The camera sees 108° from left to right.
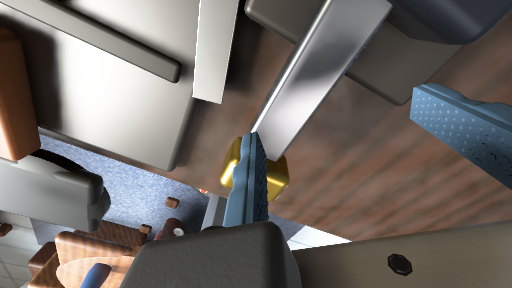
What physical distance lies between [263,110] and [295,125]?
2.6cm

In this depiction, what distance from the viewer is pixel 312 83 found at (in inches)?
4.76

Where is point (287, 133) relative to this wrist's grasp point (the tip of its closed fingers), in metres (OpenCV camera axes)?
(0.019, -0.007, 0.006)

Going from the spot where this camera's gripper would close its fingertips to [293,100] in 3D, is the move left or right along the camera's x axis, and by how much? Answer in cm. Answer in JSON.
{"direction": "right", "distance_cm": 2.0}

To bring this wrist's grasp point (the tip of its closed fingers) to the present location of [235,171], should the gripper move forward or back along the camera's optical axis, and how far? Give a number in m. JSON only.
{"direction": "back", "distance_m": 0.036}

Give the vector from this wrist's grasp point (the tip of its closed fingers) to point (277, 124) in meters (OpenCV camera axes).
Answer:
(0.011, -0.013, 0.002)

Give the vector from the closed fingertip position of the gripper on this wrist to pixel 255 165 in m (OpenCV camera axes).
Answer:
(-0.005, 0.013, -0.036)

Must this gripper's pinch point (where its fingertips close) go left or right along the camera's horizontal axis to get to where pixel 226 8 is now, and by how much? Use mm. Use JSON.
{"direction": "left", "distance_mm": 27}

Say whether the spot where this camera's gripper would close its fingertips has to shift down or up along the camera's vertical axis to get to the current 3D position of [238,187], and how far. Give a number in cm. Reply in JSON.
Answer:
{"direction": "down", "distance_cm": 2.2}

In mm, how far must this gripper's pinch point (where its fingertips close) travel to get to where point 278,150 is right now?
21

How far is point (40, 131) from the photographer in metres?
0.23

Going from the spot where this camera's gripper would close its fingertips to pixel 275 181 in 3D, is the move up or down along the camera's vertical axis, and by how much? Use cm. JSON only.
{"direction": "down", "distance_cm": 3.0}

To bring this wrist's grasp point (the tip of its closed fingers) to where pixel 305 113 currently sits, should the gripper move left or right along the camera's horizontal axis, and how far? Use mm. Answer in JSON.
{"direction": "right", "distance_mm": 30}

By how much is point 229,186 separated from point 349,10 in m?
0.14

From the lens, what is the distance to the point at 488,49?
165 mm

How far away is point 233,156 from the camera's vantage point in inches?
5.64

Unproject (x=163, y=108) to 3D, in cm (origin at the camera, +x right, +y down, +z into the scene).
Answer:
(-9.3, -3.6, 19.0)

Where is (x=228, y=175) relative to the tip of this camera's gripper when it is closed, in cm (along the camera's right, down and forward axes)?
(-2.6, 2.5, 0.9)

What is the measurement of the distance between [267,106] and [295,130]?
28 mm

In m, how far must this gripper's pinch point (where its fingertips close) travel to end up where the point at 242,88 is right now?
0.08
